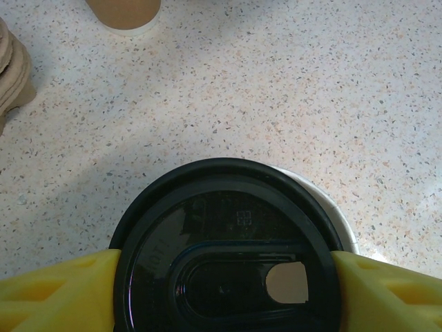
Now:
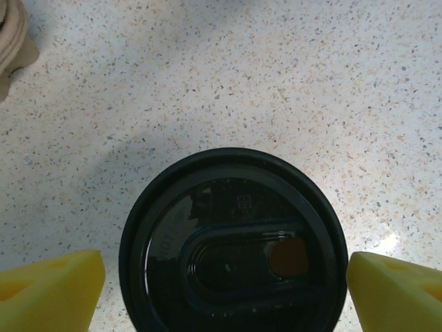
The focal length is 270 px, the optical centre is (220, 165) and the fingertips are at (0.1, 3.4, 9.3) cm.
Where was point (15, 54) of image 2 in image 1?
[17, 94]
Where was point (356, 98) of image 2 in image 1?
[343, 129]
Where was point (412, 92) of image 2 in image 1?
[391, 122]
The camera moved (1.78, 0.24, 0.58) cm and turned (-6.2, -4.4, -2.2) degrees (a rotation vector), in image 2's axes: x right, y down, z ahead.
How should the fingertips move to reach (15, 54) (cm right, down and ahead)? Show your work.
Match in image 1: (17, 94)
Lens distortion: small
Corrected for the turn = (17, 94) rotated by (6.2, 4.4, 2.2) degrees = (45, 59)
Parallax in x = 45 - 15 = 30 px
Pixels from centre = 45 - 220 = -175 px
Depth = (focal length * move right - pixels from centre * move ahead) / parallax = (270 * 1.78 - (-175) * 0.58) / 30 = (480.6 - (-101.5)) / 30 = 582.1 / 30 = 19.4 cm
Right of the camera ≈ -15.0 cm
Down from the camera ≈ -8.1 cm
From the fingertips = (right, down, depth) - fingertips = (-15.0, -8.1, 19.4) - (0.1, 3.4, 9.3) = (-15.1, -11.5, 10.1) cm
Between the fingers? no
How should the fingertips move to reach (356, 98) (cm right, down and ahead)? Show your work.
Match in image 1: (343, 129)
Lens distortion: small
Corrected for the turn = (343, 129) rotated by (6.2, 4.4, 2.2) degrees = (374, 102)
Parallax in x = 374 - 356 = 18 px
Pixels from centre = 374 - 220 = 154 px
Depth = (focal length * move right - pixels from centre * move ahead) / parallax = (270 * 1.78 - 154 * 0.58) / 18 = (480.6 - 89.32) / 18 = 391.28 / 18 = 21.7 cm
Right of the camera = (x - centre x) * depth / focal length = (356 - 220) * 21.7 / 270 = 10.9 cm
Down from the camera = (y - centre y) * depth / focal length = (98 - 165) * 21.7 / 270 = -5.4 cm
From the fingertips = (right, down, depth) - fingertips = (10.9, -5.4, 21.7) - (0.1, 3.4, 9.3) = (10.8, -8.8, 12.4) cm
Between the fingers? no
